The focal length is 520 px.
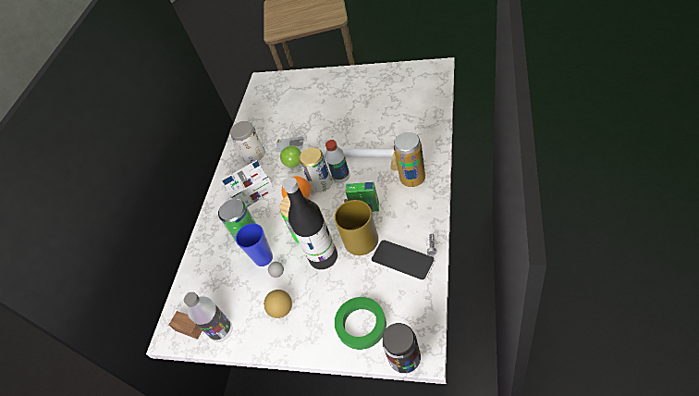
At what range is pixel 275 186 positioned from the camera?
148.5cm

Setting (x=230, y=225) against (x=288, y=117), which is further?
(x=288, y=117)

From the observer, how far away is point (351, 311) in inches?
47.04

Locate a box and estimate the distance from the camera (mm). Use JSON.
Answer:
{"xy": [249, 184], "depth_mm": 1418}

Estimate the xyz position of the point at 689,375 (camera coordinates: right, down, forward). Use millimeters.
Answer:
(1118, 583, 1737)

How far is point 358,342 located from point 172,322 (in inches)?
18.02

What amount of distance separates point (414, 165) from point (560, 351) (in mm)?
1017

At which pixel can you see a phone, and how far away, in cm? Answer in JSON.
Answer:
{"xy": [403, 260], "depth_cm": 124.7}

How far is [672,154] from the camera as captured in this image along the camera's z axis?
2263 mm

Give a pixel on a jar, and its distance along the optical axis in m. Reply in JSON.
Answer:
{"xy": [401, 348], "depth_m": 1.012}

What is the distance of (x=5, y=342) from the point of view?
235.2 cm

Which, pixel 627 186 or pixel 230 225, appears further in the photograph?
pixel 627 186

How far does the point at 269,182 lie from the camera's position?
144.2cm

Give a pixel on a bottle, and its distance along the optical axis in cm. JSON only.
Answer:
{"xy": [208, 317], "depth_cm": 113.3}

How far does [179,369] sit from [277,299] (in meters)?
0.737

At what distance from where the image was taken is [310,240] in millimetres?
1179

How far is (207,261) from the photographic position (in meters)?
1.371

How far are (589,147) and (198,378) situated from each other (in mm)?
1923

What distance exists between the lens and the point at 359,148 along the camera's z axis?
147.8 cm

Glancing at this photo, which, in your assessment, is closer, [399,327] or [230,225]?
[399,327]

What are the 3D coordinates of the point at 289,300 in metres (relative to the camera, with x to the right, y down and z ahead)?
(-0.140, 0.238, 1.202)
